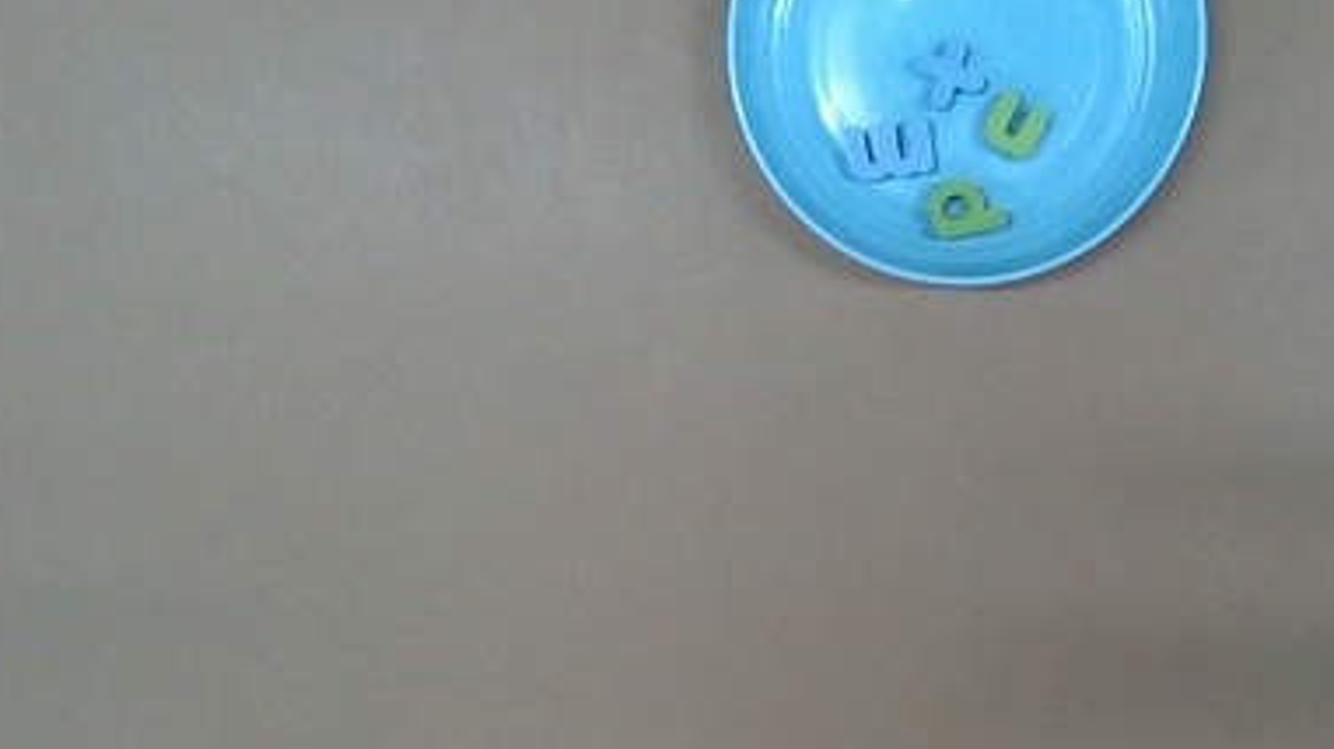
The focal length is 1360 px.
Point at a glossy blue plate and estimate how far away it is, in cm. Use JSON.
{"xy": [971, 12], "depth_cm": 58.1}
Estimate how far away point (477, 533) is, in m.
0.63
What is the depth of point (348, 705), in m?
0.64
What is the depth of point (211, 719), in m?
0.65
